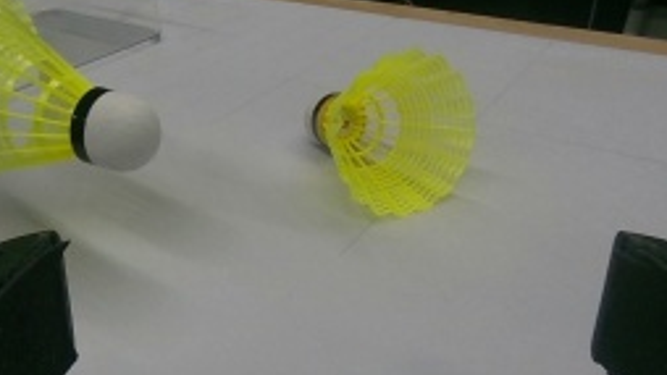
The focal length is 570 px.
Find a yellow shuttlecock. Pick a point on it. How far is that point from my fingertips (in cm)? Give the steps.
Where the fingertips would meet: at (330, 271), depth ≈ 11.2 cm
Yellow shuttlecock: at (392, 127), depth ≈ 25.8 cm
Ahead = object depth − fingertip depth = 25.8 − 11.2 = 14.6 cm
Right of the fingertips ≈ 4.0 cm
Down from the fingertips ≈ -5.7 cm
Total distance = √(ahead² + right² + down²) = √(14.6² + 4.0² + (-5.7)²) = 16.2 cm
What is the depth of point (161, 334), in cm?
18.7
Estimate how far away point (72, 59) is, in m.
0.38
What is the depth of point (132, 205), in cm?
25.0
